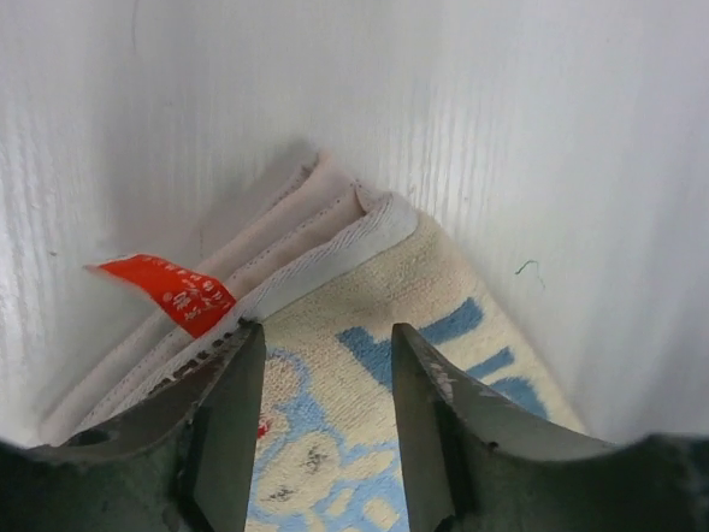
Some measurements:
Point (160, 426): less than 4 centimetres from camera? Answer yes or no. No
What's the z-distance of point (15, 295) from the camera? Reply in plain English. The depth at point (15, 295) is 12.3 centimetres.
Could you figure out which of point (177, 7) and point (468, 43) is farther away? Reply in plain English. Ranking point (177, 7) and point (468, 43) by depth, the farther comes out as point (468, 43).
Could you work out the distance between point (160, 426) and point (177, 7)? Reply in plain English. Point (177, 7) lies at a distance from point (160, 426) of about 9.8 centimetres.
